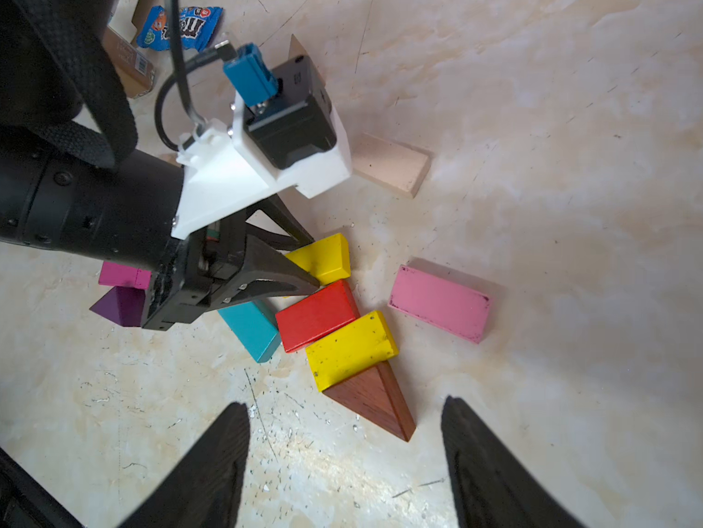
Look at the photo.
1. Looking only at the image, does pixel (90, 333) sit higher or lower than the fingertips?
In the image, pixel (90, 333) appears higher than the fingertips.
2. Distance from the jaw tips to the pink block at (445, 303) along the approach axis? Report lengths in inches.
Along the tool axis, the pink block at (445, 303) sits beyond the tool tip by 4.0 inches.
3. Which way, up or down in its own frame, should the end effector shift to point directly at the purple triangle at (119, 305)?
To aim directly at the purple triangle at (119, 305), the end effector must shift, in its own frame, down.
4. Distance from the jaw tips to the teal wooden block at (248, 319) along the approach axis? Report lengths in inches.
Along the tool axis, the teal wooden block at (248, 319) sits beyond the tool tip by 5.4 inches.
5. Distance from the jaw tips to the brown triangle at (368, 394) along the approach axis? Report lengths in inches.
Along the tool axis, the brown triangle at (368, 394) sits beyond the tool tip by 2.8 inches.
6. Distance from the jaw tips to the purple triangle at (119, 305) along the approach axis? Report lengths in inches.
Along the tool axis, the purple triangle at (119, 305) sits beyond the tool tip by 6.9 inches.
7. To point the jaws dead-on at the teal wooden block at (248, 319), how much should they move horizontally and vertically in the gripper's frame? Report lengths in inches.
The alignment correction needed for the teal wooden block at (248, 319) in the gripper's frame is 3.1 inches left and 3.1 inches down.
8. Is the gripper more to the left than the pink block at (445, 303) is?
yes
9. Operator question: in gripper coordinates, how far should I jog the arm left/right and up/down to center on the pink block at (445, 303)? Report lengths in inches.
The alignment correction needed for the pink block at (445, 303) in the gripper's frame is 2.6 inches right and 1.5 inches down.
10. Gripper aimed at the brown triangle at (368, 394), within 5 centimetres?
no
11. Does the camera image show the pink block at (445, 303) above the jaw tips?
Yes.
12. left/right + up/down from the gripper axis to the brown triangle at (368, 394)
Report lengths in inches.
The sideways and vertical offset from the gripper's axis to the brown triangle at (368, 394) is 0.6 inches right and 3.0 inches down.
